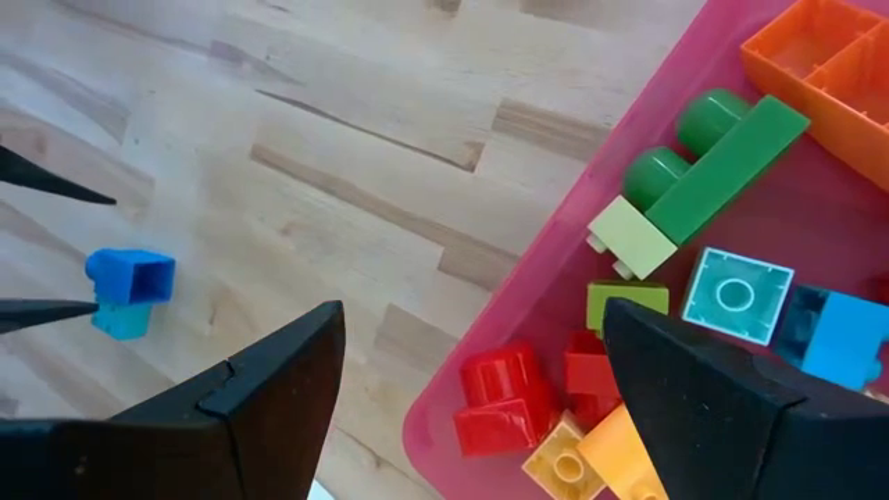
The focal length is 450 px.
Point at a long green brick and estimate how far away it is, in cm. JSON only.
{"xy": [773, 125], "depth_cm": 16.9}
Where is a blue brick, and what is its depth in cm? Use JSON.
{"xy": [131, 272], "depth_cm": 30.6}
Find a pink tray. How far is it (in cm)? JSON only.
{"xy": [807, 221], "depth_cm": 19.2}
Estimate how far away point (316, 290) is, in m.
0.287
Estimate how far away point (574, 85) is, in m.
0.228
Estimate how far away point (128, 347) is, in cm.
35.4
